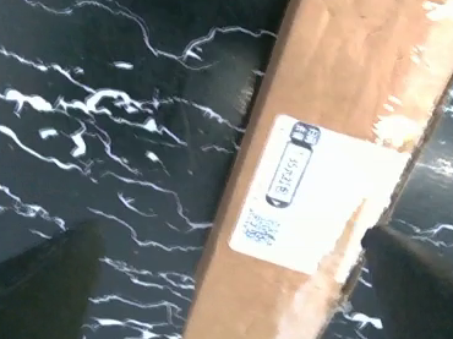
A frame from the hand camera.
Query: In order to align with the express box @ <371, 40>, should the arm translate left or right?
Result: right
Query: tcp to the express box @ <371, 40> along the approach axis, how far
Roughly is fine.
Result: 0.08 meters
